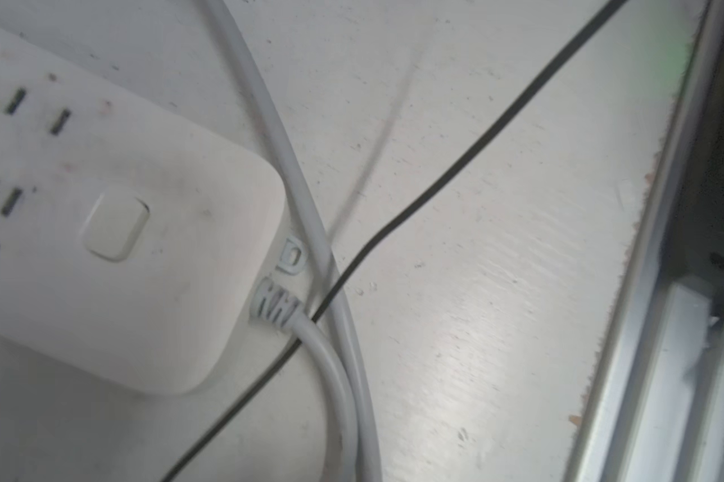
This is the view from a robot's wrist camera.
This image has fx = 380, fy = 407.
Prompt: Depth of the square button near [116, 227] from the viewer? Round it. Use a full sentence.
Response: Relative to the camera, the square button near [116, 227] sits at a depth of 4 in.

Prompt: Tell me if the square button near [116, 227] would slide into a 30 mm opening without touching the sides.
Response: yes

